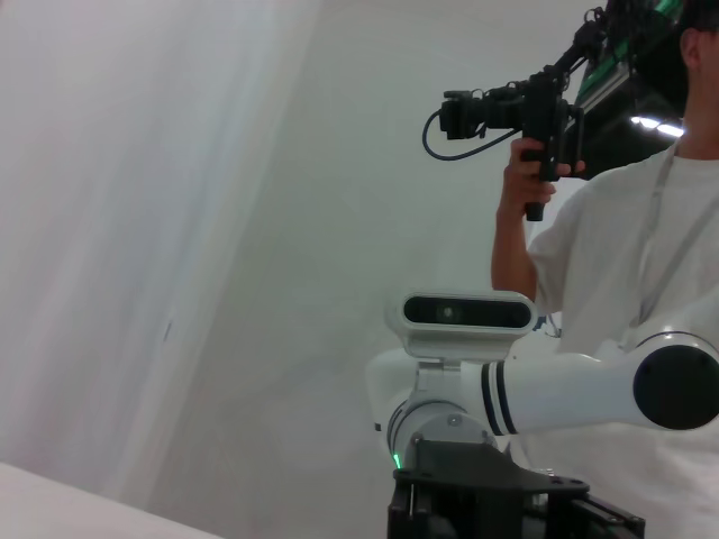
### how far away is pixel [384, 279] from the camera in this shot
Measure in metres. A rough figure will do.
The camera is 1.66 metres from pixel [384, 279].

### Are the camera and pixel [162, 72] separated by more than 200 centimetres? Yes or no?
No

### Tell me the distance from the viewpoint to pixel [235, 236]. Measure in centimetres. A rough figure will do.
About 158 centimetres.

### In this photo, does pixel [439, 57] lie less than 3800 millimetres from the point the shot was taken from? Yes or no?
Yes

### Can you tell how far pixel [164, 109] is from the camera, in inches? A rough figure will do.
About 37 inches from the camera.

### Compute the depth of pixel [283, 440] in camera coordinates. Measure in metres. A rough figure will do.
1.65 metres, roughly.

